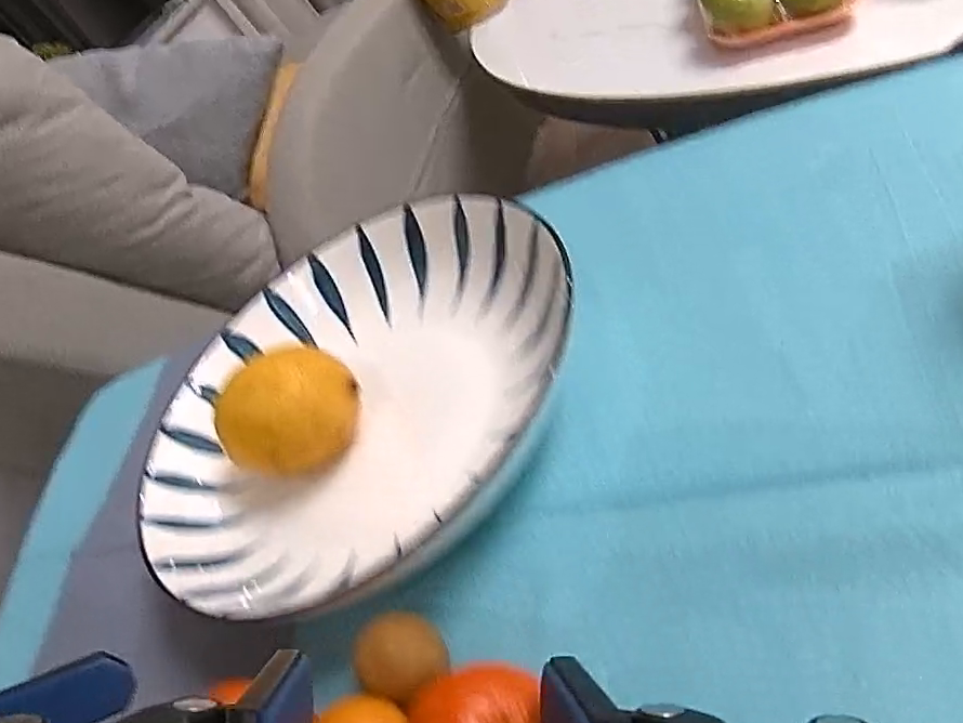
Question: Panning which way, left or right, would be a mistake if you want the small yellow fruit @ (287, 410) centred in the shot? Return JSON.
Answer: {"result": "right"}

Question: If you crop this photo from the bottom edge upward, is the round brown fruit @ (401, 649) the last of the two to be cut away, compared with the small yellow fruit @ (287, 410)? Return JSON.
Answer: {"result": "no"}

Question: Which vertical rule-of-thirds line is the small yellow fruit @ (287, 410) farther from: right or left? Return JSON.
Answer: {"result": "right"}

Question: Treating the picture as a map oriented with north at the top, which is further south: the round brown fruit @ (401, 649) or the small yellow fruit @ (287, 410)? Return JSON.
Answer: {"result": "the round brown fruit"}

